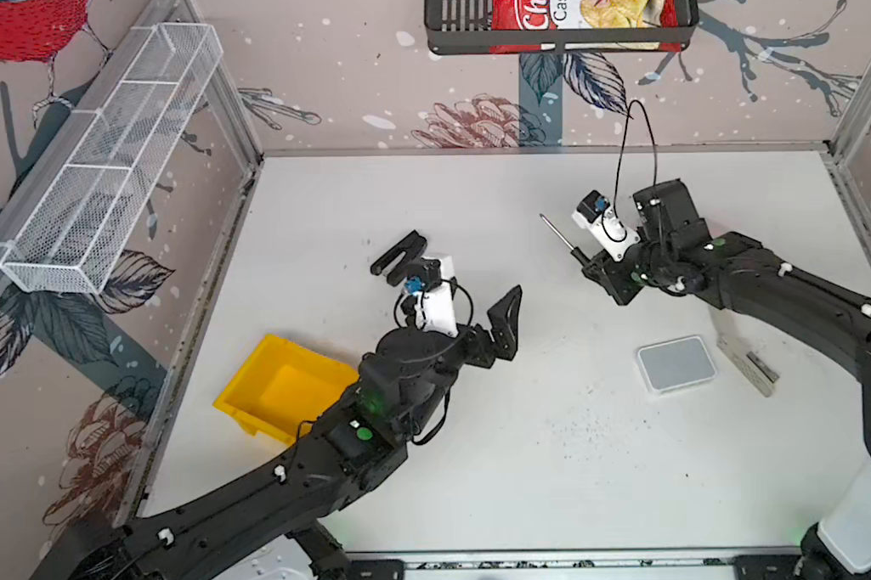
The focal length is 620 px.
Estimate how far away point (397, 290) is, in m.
1.026
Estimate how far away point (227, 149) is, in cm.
120.4
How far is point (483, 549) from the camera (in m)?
0.791
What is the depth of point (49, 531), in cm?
74.6
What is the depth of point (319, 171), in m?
1.229
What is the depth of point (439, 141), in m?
1.257
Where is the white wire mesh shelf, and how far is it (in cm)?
(64, 239), 71.0 cm
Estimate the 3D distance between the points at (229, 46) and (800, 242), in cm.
104.9
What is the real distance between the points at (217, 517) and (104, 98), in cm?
58.0
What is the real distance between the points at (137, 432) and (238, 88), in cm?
60.6
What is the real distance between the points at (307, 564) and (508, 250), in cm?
56.9
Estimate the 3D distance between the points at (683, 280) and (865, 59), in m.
0.715
